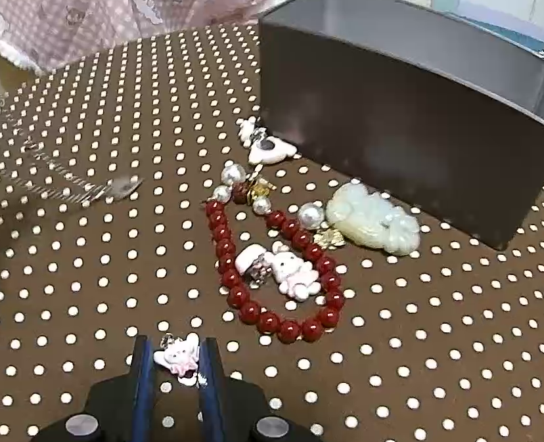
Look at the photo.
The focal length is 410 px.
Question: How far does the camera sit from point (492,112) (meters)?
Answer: It's 0.138 meters away.

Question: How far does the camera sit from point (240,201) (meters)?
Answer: It's 0.182 meters away.

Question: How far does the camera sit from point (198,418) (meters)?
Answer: It's 0.117 meters away.

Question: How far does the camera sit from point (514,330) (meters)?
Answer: It's 0.146 meters away.

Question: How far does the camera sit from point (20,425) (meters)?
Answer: It's 0.105 meters away.

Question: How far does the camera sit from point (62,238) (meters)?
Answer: It's 0.163 meters away.

